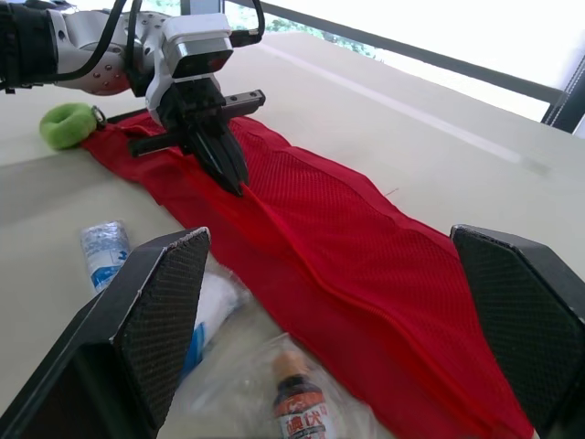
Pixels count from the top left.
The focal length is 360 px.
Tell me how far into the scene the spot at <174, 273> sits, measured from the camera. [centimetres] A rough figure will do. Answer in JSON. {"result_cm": 8}
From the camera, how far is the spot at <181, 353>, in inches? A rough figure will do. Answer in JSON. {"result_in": 3}
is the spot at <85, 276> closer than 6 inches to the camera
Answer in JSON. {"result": false}
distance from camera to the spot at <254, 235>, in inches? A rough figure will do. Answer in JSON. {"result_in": 11}
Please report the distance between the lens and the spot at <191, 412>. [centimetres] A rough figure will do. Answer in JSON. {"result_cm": 18}
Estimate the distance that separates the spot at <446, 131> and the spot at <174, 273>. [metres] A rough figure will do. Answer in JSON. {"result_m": 0.53}
